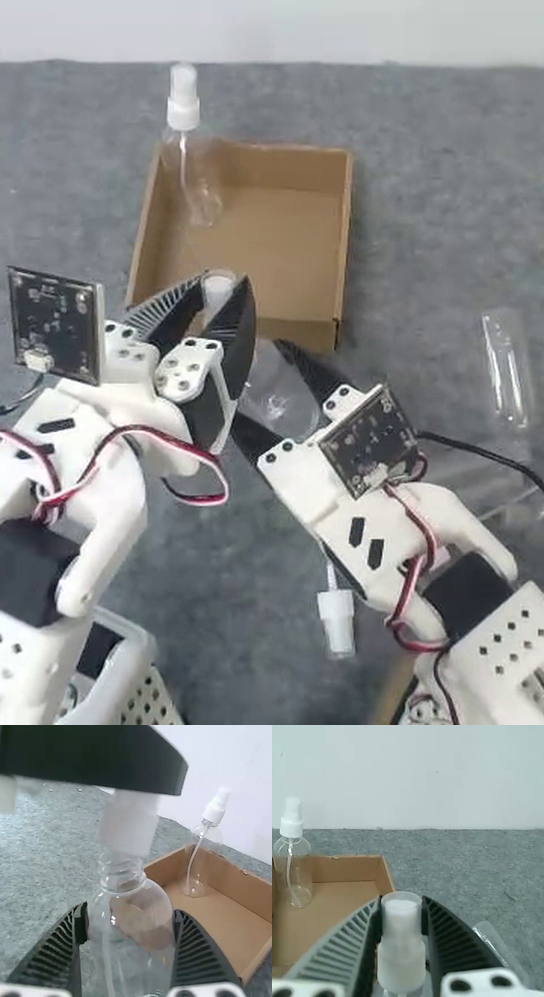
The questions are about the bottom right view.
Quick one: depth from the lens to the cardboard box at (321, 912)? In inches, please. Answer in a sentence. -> Measured from the camera, the cardboard box at (321, 912) is 16.7 inches away.
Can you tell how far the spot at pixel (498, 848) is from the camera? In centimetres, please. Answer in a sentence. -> Along the camera's viewing axis, the spot at pixel (498, 848) is 65.1 centimetres out.
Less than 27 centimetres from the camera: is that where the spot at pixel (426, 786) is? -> No
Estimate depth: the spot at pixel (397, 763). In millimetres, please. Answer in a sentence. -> The estimated depth of the spot at pixel (397, 763) from the camera is 525 millimetres.
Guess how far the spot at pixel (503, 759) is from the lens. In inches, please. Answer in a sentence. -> The camera sees the spot at pixel (503, 759) at a depth of 23.1 inches.
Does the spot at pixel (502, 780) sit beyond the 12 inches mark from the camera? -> Yes
